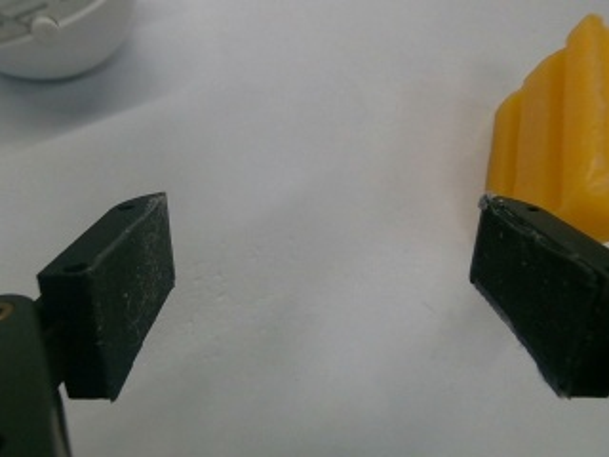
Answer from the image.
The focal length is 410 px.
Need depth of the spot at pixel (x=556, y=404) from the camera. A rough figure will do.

Approximately 186 mm.

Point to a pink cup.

No pink cup in view.

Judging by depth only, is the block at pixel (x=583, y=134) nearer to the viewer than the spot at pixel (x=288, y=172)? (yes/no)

Yes.

